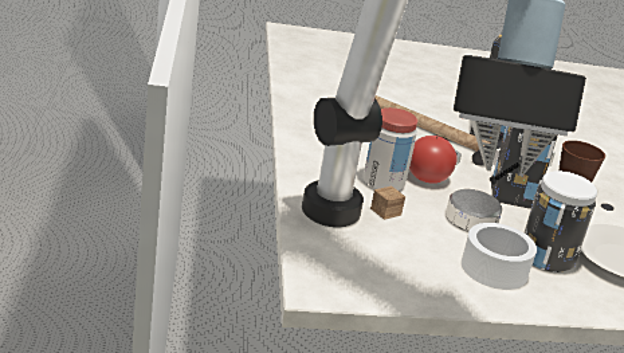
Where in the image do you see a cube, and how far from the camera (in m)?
(388, 203), 1.257 m

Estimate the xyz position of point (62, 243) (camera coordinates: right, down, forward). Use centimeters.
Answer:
(-64.5, 17.4, 226.1)

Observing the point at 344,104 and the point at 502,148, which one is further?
the point at 502,148

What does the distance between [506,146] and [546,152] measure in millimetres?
65

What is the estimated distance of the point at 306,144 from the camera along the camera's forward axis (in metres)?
1.460

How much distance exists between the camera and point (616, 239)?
1303 mm

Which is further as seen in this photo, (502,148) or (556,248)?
(502,148)

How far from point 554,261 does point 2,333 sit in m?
1.287

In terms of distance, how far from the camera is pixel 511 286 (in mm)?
1149

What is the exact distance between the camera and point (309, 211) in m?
1.233

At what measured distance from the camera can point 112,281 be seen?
214.8 centimetres

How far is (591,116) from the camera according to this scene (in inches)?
70.45

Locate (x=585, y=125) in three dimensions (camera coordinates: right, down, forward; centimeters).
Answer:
(57.7, -10.8, 173.6)

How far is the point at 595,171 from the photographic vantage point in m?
1.405

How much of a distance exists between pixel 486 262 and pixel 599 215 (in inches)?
13.85

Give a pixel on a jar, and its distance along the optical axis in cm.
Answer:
[391,150], 130.7 cm

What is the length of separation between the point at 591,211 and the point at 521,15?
409 millimetres

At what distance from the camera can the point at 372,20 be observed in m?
1.072
